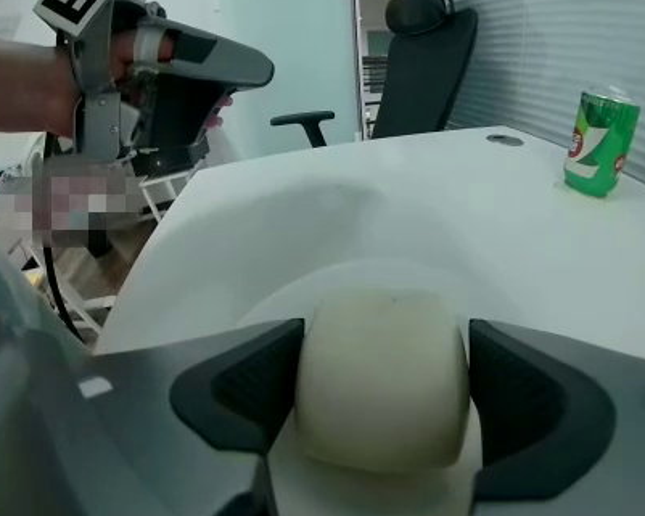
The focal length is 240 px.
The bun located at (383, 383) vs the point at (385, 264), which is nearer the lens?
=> bun located at (383, 383)
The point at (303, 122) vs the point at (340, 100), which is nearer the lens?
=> point at (303, 122)
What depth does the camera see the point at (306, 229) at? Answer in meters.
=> 0.208
